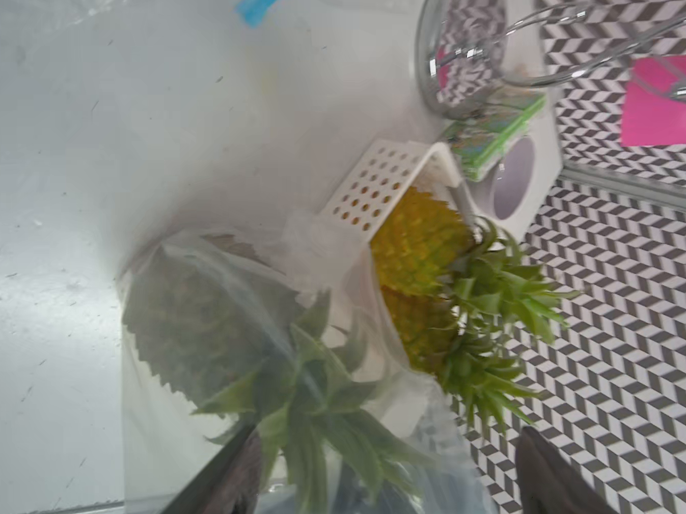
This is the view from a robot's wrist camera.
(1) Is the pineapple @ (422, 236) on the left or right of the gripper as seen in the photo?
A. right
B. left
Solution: A
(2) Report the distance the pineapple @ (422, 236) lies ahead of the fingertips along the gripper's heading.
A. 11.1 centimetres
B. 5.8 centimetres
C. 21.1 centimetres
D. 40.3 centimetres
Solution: C
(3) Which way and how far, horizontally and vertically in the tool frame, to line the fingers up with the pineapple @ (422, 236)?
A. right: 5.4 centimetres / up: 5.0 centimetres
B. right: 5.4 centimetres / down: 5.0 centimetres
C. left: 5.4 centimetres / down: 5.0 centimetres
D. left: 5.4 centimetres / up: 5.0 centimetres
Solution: B
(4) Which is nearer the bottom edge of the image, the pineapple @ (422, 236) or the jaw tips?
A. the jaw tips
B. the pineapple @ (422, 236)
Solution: A
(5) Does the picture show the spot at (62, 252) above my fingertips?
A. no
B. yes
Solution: B
